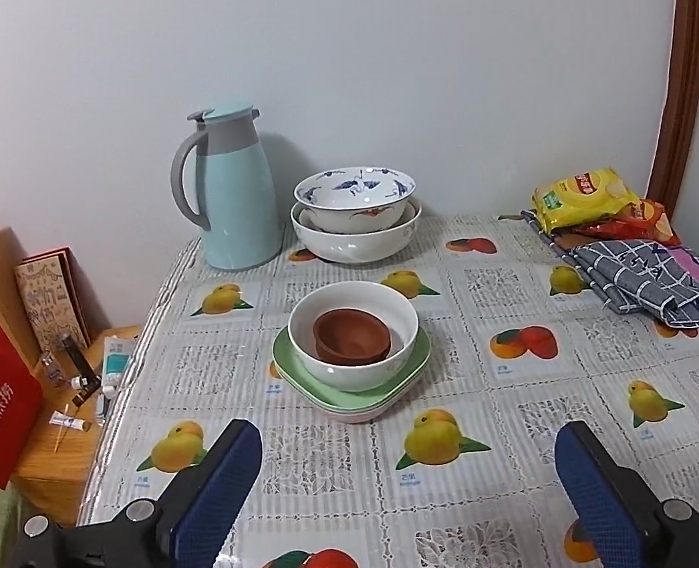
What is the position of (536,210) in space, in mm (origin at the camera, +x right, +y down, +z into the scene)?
(339, -142, 694)

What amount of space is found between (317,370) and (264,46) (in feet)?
1.717

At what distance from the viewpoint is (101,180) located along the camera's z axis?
2.156 ft

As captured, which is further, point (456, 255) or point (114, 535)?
point (456, 255)

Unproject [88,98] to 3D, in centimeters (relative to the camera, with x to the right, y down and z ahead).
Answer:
(-47.9, -33.6, 57.5)

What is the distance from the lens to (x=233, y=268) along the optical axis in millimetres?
616

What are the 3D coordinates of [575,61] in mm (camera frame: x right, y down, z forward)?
(398, -426, 597)

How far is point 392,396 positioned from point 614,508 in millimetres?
298

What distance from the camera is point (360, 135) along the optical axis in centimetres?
66.6

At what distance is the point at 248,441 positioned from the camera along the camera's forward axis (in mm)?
108

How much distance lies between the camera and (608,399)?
1.180ft

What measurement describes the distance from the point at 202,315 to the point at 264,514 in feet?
0.971

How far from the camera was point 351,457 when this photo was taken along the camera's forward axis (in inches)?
13.34

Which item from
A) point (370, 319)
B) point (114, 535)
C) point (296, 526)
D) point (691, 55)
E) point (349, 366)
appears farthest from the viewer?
point (691, 55)

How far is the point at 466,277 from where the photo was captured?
1.799 feet

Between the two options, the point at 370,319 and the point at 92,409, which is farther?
the point at 92,409

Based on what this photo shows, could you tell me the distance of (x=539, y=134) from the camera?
2.213ft

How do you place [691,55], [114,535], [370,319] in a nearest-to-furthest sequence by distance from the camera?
[114,535], [370,319], [691,55]

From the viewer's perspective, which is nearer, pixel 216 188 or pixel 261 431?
pixel 261 431

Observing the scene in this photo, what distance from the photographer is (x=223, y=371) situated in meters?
0.438

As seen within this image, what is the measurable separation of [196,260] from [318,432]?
0.403m

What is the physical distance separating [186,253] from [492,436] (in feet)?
1.853

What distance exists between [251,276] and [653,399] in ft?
1.817
